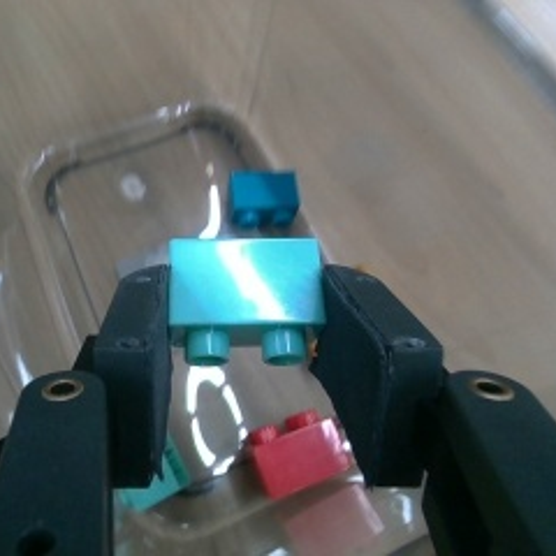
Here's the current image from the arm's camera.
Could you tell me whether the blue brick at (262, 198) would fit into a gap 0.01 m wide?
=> no
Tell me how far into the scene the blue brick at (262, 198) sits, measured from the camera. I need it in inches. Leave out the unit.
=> 9.2
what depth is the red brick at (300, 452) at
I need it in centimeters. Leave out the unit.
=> 17.7
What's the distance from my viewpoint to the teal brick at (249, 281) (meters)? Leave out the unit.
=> 0.099
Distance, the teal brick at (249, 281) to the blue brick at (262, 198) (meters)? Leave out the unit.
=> 0.141
